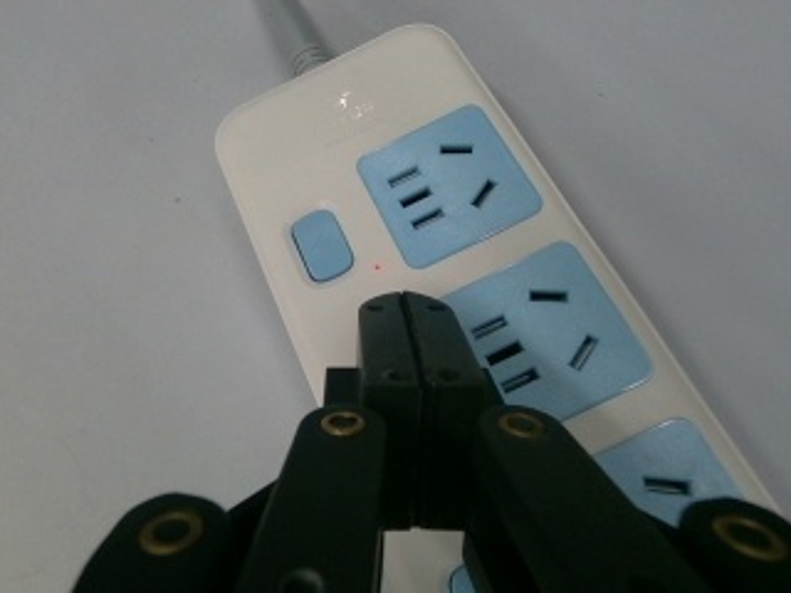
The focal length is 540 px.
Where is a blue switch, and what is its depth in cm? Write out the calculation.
Location: (322, 243)
Opposite edges: (300, 255), (345, 235)
Size in pixels = sqrt((345 - 300)^2 + (255 - 235)^2) = 49 px
Actual size: about 1.2 cm
Distance from the camera = focal length * actual size / size in pixels = 540 * 1.2 / 49 = 13.2 cm
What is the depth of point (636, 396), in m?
0.10
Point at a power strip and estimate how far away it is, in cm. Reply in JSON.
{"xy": [399, 196], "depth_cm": 12.8}
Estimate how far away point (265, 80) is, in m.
0.18
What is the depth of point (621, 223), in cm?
14.5
